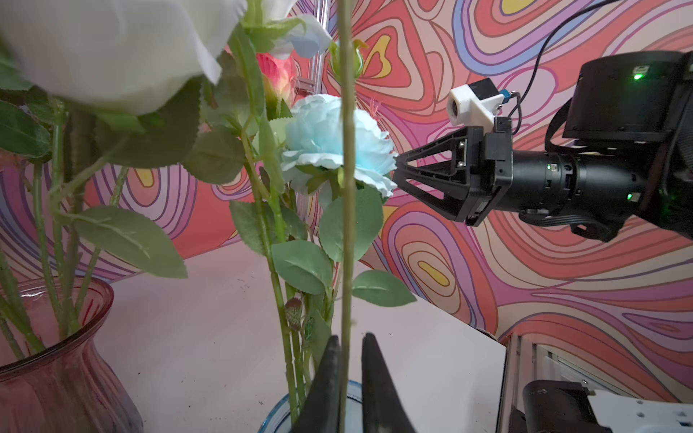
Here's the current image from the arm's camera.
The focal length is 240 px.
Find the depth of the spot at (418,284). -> The camera is 0.710 m from the spot at (418,284).
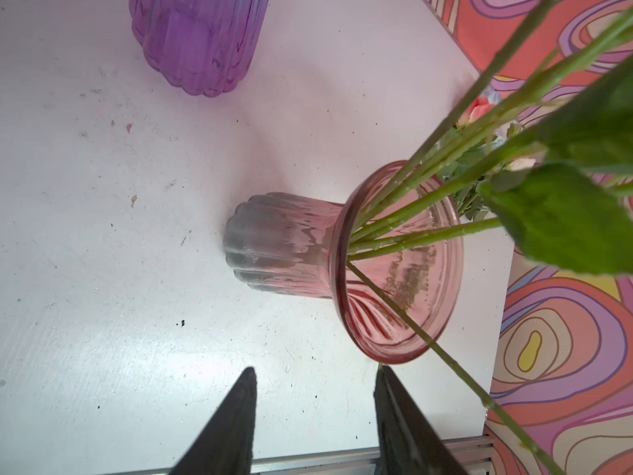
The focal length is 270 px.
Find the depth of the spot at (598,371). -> The camera is 0.544 m from the spot at (598,371).
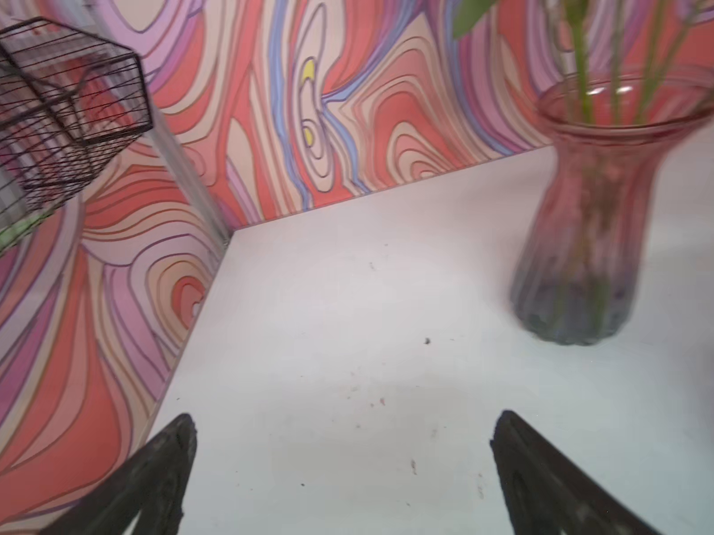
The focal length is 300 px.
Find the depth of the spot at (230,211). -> The camera is 0.687 m from the spot at (230,211).
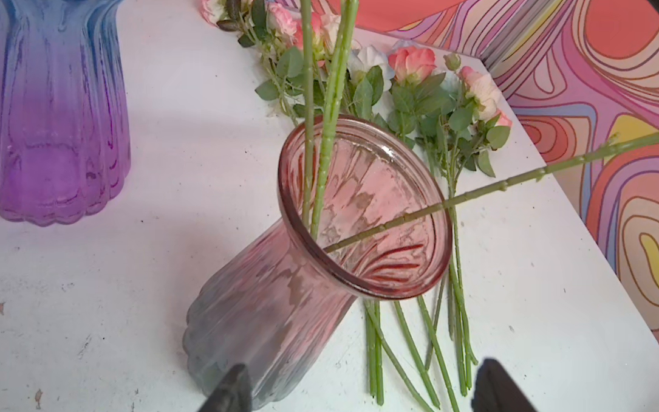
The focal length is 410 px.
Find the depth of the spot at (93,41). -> The camera is 0.237 m from the spot at (93,41).
